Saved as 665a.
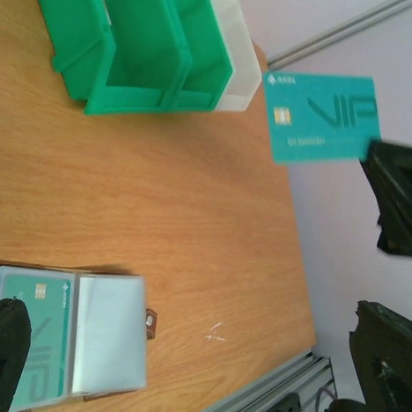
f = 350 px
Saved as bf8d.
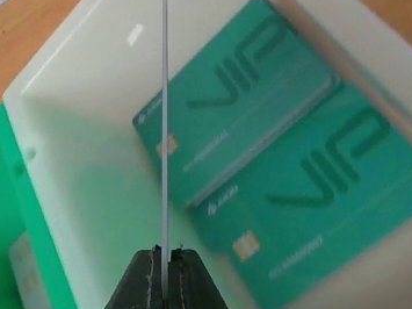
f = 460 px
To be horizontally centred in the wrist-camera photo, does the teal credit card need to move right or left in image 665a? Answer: left
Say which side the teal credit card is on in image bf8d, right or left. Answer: right
